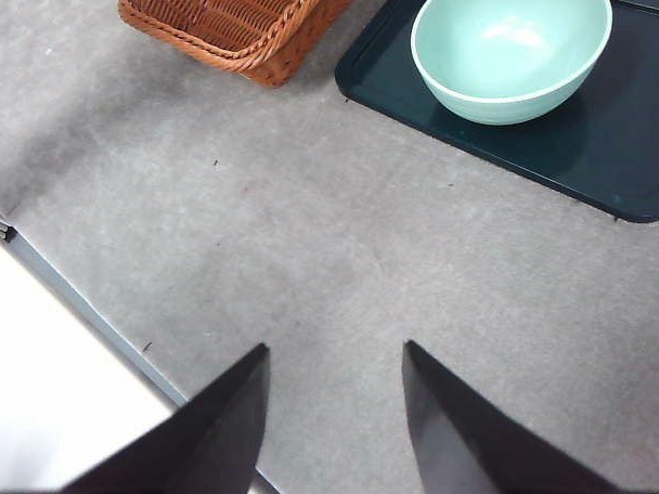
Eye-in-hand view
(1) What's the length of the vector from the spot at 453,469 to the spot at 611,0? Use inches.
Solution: The distance is about 15.6 inches.
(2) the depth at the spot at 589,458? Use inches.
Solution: It's 10.1 inches away.
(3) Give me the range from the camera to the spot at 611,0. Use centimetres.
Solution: 35.6 centimetres or so.
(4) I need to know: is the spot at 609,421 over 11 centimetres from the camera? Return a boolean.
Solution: True
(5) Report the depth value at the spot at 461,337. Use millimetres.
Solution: I'd estimate 298 millimetres.
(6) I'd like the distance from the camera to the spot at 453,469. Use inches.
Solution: Close to 3.3 inches.
